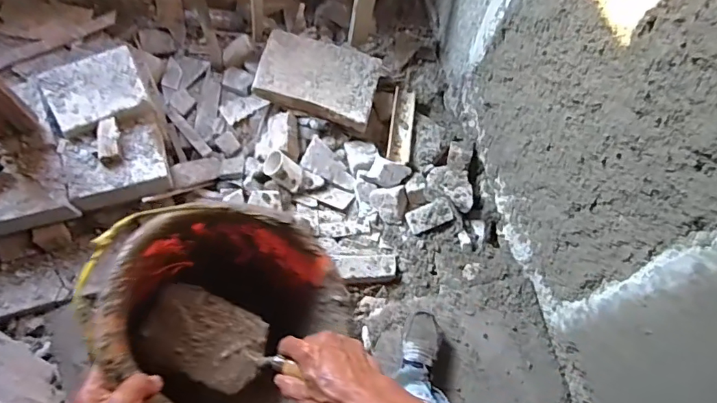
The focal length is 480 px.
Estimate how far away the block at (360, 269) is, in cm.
153.5
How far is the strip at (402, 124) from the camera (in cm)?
169.3
